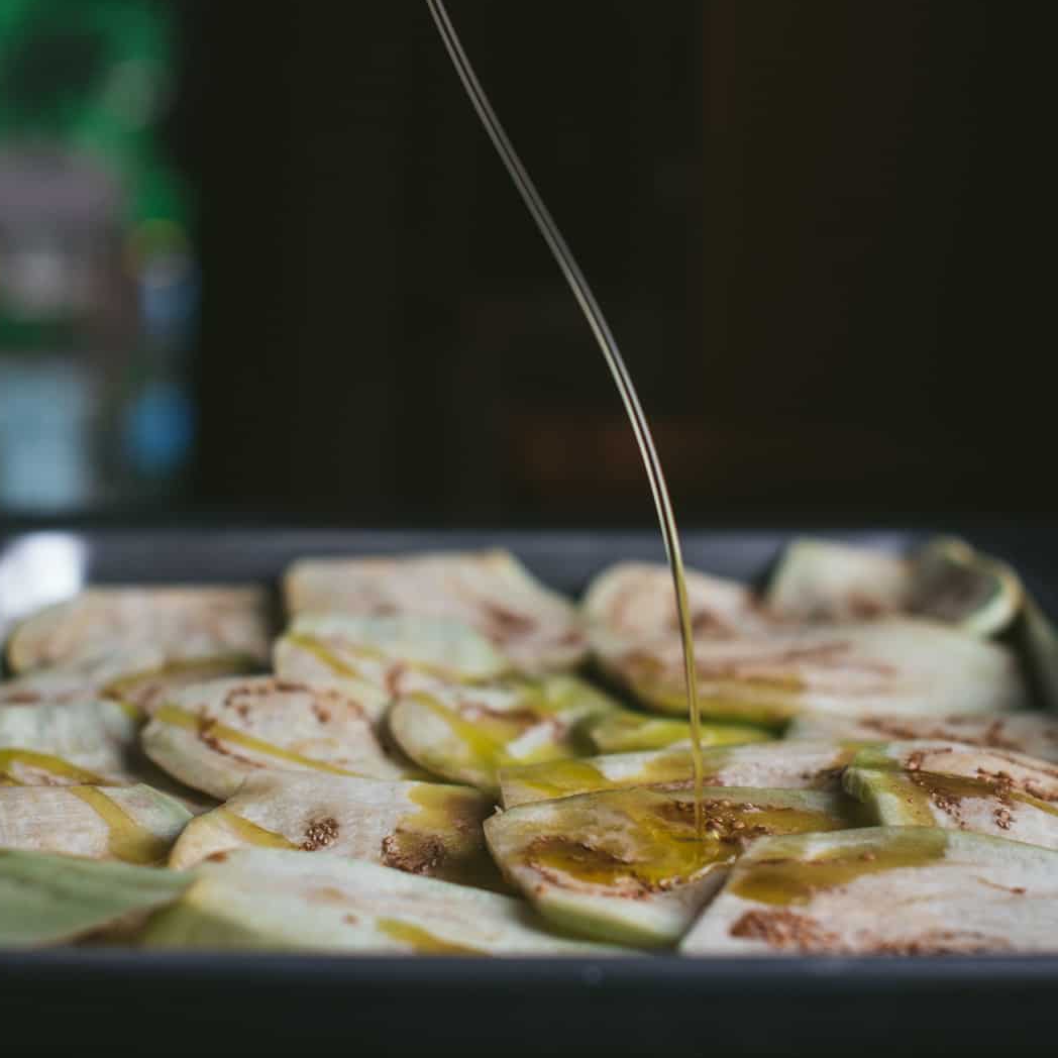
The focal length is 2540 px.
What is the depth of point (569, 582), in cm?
103.1
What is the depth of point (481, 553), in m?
1.026
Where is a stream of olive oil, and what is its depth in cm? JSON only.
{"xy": [557, 250], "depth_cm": 77.9}
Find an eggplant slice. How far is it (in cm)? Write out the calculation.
Pixel: (341, 912)
Edge pixels: (163, 912), (580, 944)
Apparent size = sqrt((580 - 163)**2 + (944 - 912)**2) = 418 px
True size ~ 10.9 cm
Distance from the camera = focal length * true size / apparent size = 2540 * 10.9 / 418 = 66.2 cm
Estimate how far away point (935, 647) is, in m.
0.923
